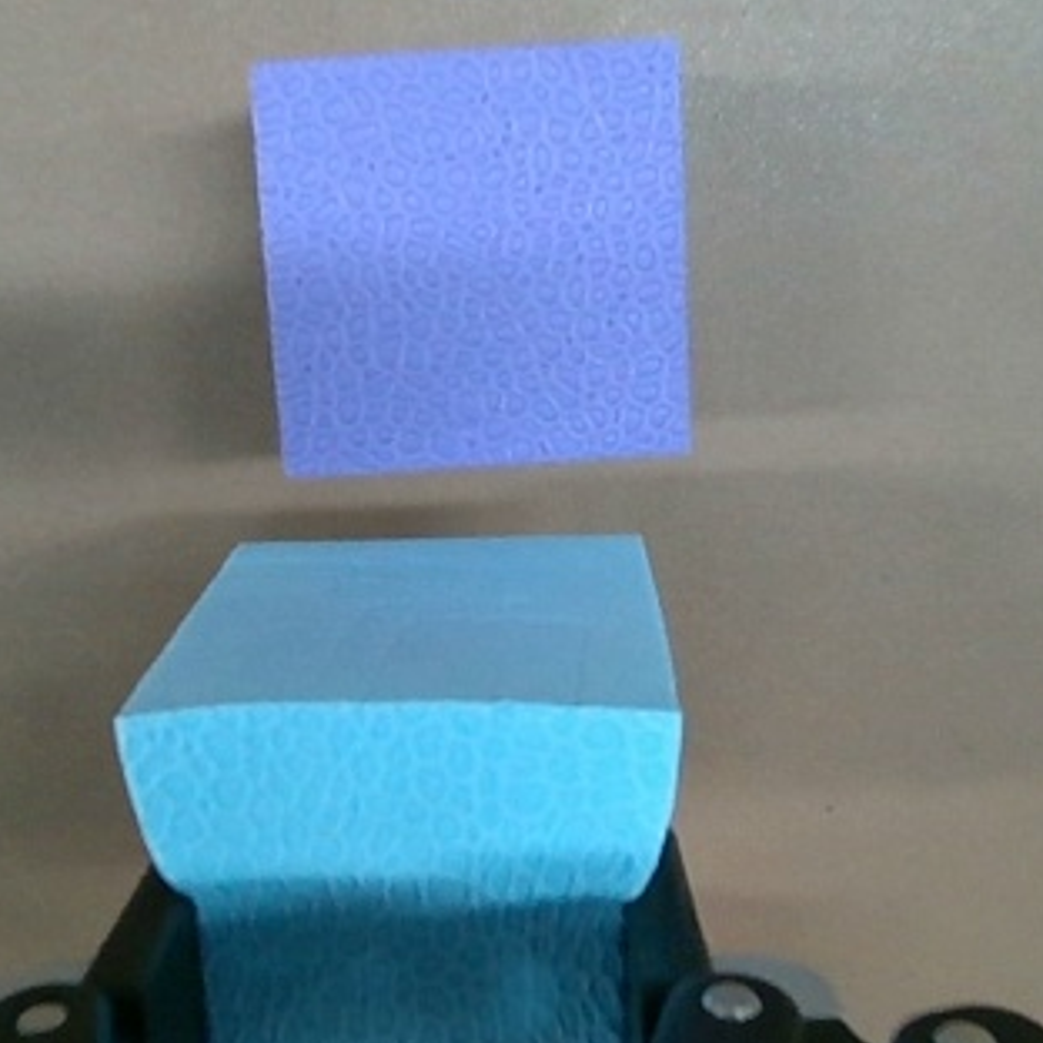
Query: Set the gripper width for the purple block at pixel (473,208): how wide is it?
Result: Roughly 5.8 cm.
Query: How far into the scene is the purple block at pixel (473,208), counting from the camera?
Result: Roughly 18.0 cm.
